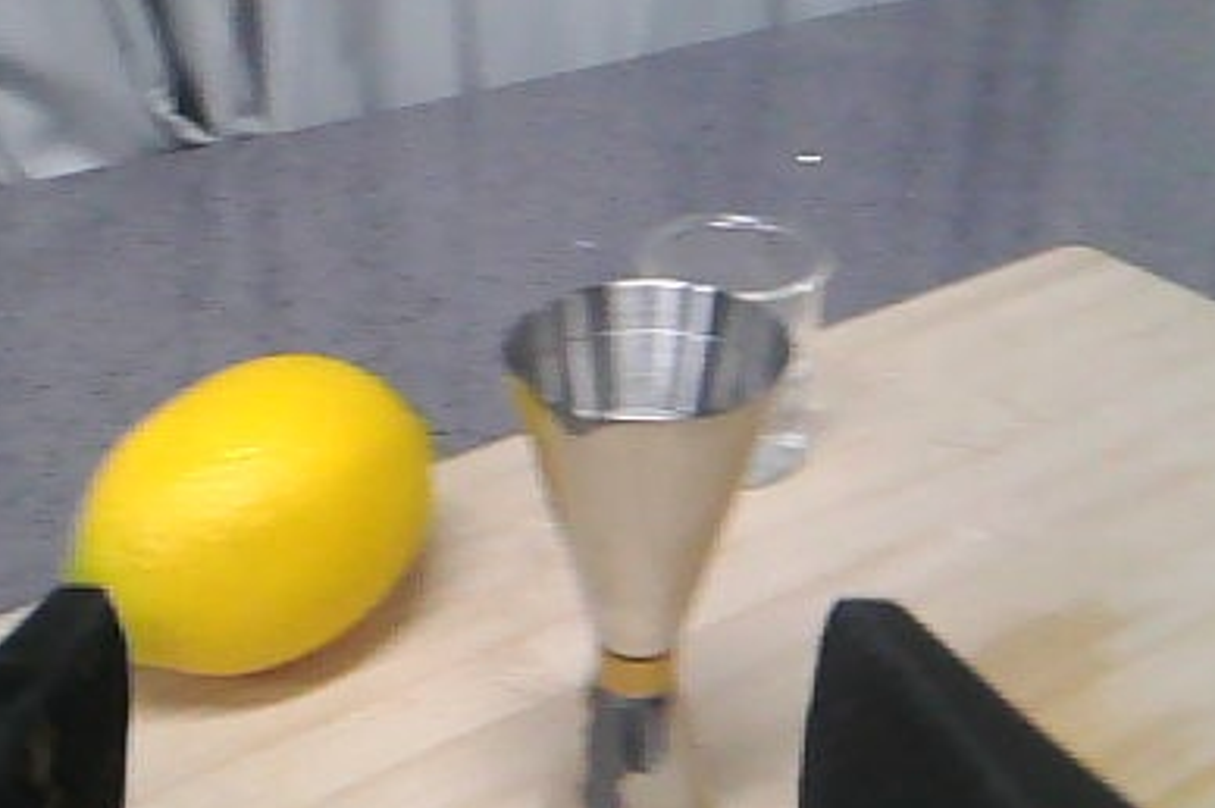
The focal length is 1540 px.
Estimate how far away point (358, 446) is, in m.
0.343
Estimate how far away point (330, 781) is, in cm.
32.7
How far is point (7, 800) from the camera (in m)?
0.085
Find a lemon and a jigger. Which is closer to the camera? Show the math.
Lemon: pixel (258, 512), depth ≈ 32.7 cm
Jigger: pixel (640, 377), depth ≈ 26.5 cm
Depths: 26.5 < 32.7
Closer to the camera: jigger
